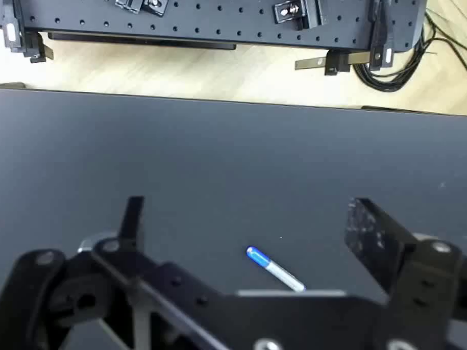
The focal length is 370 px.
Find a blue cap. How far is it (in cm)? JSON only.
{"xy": [254, 253], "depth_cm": 60.7}
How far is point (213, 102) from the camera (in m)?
0.543
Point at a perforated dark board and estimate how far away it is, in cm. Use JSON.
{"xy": [218, 11], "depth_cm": 50.8}
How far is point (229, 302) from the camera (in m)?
0.085
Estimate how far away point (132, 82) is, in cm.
125.2
